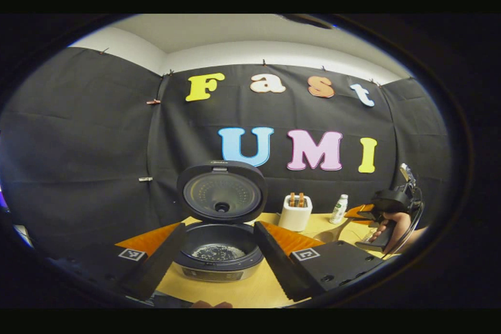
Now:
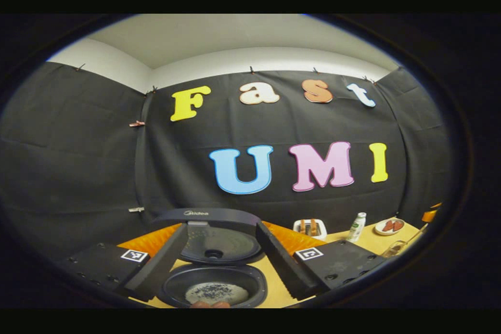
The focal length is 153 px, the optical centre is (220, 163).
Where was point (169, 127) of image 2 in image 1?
[183, 106]
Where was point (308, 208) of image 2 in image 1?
[299, 186]
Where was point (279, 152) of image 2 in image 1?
[279, 134]
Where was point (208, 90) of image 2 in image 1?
[222, 76]
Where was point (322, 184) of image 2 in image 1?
[313, 166]
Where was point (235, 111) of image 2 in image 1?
[244, 96]
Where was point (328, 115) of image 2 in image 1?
[327, 108]
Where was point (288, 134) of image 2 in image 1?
[288, 120]
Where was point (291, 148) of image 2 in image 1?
[290, 132]
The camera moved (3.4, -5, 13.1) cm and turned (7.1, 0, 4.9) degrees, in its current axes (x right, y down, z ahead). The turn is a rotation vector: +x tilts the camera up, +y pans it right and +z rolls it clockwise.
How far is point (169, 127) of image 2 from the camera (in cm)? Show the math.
In image 1: (183, 106)
Lens distortion: too large to triangulate
Depth by eye ≈ 94.5 cm
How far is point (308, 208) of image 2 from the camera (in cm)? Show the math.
In image 1: (299, 186)
Lens distortion: too large to triangulate
Depth by eye ≈ 68.5 cm
